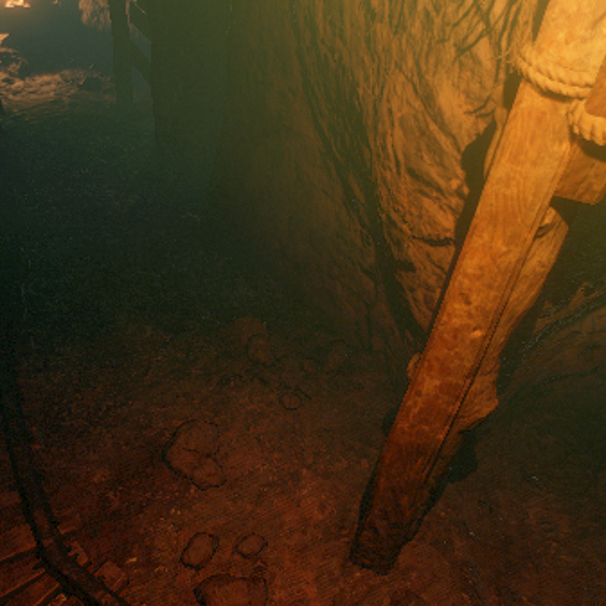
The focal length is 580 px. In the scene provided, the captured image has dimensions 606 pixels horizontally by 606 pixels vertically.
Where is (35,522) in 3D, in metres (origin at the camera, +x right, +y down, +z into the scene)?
(-1.70, 1.39, 3.36)

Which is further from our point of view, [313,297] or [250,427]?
[313,297]

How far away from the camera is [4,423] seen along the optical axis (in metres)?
4.03

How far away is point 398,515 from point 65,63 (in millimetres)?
10707

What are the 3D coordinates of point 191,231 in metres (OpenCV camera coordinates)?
(-1.25, -0.75, 6.34)

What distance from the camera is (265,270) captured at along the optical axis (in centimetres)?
585

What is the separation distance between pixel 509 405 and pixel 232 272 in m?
2.88

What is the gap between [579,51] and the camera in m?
1.77

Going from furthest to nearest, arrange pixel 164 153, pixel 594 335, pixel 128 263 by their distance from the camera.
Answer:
pixel 164 153 → pixel 128 263 → pixel 594 335

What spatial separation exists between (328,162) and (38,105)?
6087mm

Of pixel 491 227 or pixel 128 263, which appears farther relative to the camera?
pixel 128 263

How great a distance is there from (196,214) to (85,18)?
683 cm

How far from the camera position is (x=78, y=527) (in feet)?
11.4

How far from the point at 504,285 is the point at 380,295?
106 inches

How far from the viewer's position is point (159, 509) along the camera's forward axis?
12.1 feet

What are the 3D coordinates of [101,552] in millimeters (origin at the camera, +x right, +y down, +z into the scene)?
(-1294, 1605, 3420)

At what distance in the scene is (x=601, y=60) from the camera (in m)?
1.76

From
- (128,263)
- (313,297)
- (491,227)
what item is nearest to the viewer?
(491,227)

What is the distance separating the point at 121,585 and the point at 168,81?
17.3ft

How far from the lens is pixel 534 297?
8.05 ft

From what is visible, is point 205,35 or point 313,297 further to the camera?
point 205,35

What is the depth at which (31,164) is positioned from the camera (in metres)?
7.49

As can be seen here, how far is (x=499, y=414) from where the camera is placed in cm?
468
